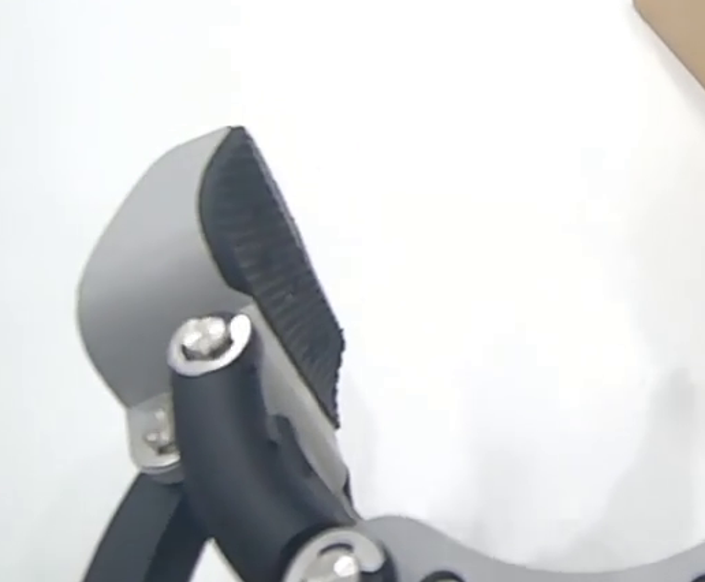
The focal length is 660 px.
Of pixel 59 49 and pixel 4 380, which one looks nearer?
pixel 4 380

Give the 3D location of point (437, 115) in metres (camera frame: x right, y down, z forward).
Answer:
(0.036, -0.080, 0.301)

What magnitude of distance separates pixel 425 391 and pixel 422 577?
171 millimetres

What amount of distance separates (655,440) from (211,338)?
0.173 m

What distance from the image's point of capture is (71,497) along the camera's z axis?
251 millimetres

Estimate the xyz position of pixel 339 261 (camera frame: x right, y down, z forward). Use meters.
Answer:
(-0.005, -0.011, 0.274)

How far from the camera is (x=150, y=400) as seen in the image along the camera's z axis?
103mm

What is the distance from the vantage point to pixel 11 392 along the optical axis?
0.275 meters

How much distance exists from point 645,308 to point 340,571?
0.197m

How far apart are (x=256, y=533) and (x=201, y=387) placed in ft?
0.060

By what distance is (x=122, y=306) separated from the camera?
101 mm

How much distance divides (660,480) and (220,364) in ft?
0.564

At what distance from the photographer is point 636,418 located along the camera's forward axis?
21.8 centimetres

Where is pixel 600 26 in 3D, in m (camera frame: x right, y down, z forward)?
(0.123, -0.136, 0.309)

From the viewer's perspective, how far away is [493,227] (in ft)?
0.875

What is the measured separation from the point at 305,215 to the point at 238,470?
0.212m

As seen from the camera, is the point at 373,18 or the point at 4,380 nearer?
the point at 4,380

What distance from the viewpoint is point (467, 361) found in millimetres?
243

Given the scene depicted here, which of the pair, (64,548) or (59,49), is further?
(59,49)

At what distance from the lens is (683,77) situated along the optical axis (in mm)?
281

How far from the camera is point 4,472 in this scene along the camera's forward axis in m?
0.261
